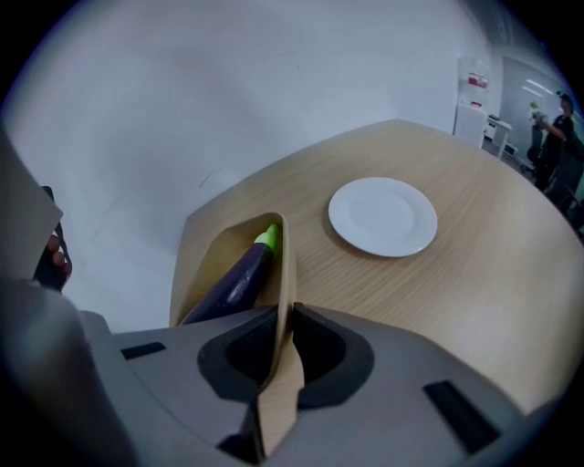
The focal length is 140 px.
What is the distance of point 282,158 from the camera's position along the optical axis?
41.6cm

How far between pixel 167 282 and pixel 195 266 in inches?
22.59

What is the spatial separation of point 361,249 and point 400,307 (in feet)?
0.241

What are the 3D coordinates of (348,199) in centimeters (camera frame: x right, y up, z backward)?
(8.7, 5.4, -20.0)

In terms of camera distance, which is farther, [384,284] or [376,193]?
[376,193]

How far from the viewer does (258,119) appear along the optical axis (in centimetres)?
31.4

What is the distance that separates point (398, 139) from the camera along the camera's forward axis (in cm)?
29.9

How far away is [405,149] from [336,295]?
1.284ft

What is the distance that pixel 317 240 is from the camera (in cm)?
18.6

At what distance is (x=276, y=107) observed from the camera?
308mm

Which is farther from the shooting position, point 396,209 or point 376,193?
point 376,193

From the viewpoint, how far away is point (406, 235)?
13.5 cm

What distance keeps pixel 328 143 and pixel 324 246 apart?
0.379 m

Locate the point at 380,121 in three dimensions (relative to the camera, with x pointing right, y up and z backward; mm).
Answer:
(376, 482, -430)

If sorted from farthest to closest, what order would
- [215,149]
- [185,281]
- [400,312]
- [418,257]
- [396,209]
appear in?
[215,149] > [185,281] > [396,209] > [418,257] > [400,312]

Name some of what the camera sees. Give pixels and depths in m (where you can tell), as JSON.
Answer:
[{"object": "eggplant", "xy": [238, 277]}, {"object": "plate", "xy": [383, 214], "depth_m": 0.164}]

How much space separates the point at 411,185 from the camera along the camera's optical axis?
18.3cm

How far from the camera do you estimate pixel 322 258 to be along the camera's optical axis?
16.7 cm
